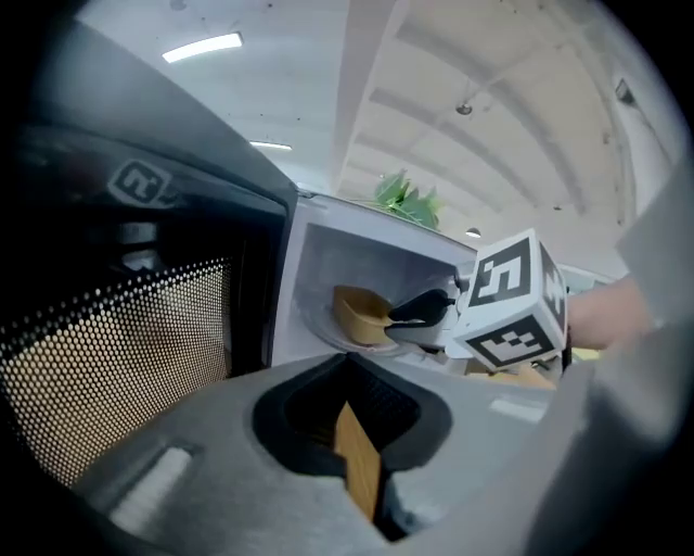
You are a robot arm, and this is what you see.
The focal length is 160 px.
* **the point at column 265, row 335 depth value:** 14.7cm
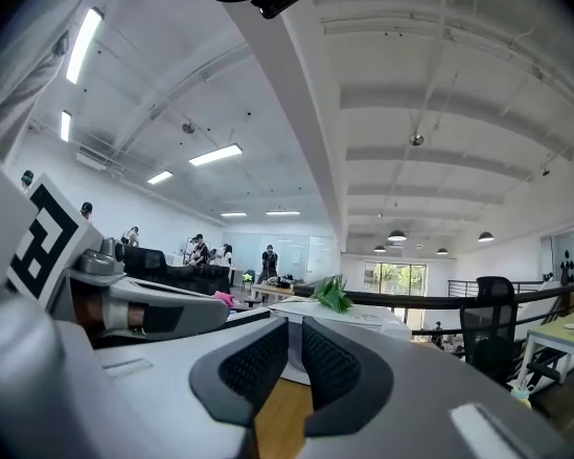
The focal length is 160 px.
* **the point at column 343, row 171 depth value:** 353.6cm
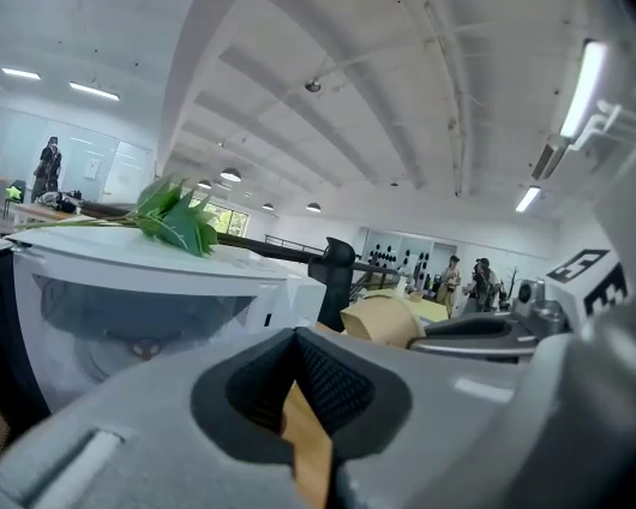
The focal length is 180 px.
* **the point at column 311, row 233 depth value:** 585.1cm
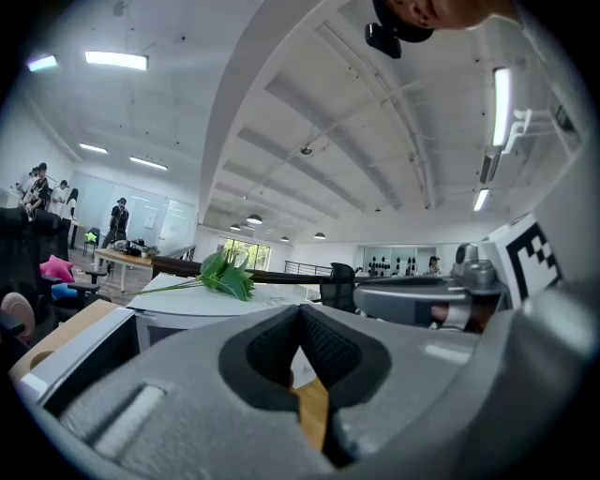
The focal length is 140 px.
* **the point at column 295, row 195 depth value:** 498.9cm
